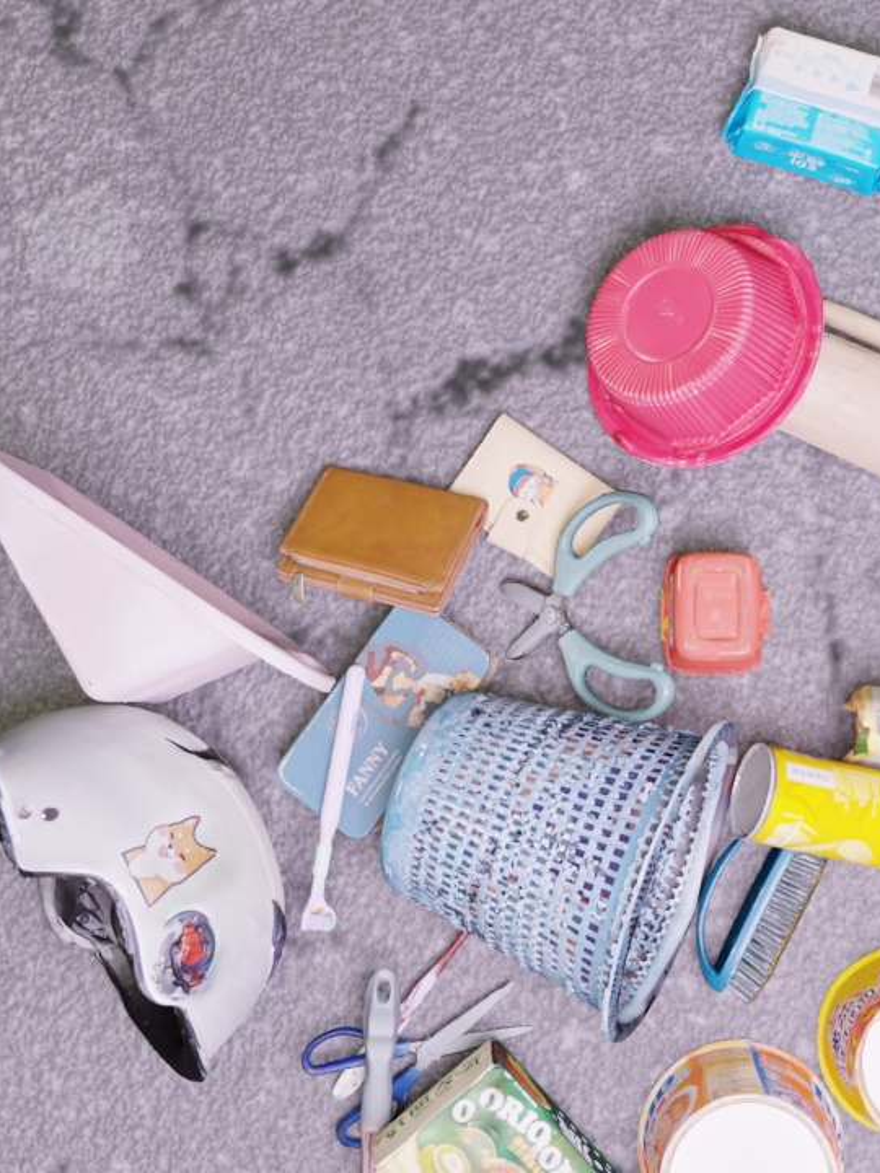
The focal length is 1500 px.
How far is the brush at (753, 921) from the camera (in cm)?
108.4
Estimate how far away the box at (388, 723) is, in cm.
110.4
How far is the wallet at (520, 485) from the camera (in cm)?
113.5
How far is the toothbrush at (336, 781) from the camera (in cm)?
106.2
